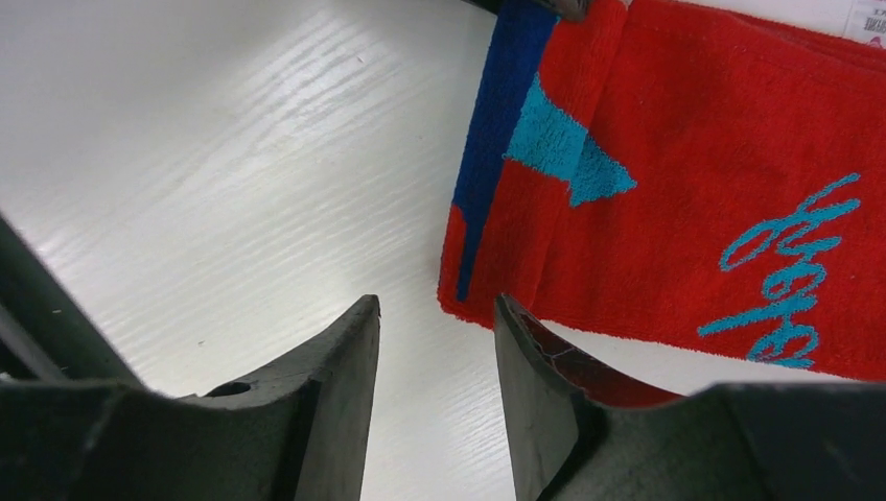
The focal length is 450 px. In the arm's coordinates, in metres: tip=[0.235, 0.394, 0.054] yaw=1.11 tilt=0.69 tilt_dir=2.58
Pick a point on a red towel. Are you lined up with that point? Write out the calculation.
Red towel: pixel (710, 177)
Going straight down, the gripper lands at: (428, 270)
Offset right in the image ≈ 0.112 m
Offset up in the image ≈ 0.040 m
Image right, in the arm's axes = (cos(yaw), sin(yaw)) = (cos(1.11), sin(1.11)) = (0.445, 0.896)
Image up, in the arm's axes = (-sin(yaw), cos(yaw)) = (-0.896, 0.445)
Move = offset right × image right + offset up × image up = 0.112 × (0.445, 0.896) + 0.040 × (-0.896, 0.445) = (0.014, 0.118) m
New position = tip + move = (0.235, 0.394) + (0.014, 0.118) = (0.249, 0.512) m
Distance to move = √(0.014² + 0.118²) = 0.119 m
Lined up (within 0.02 m)? 0.119 ≥ 0.02, so no
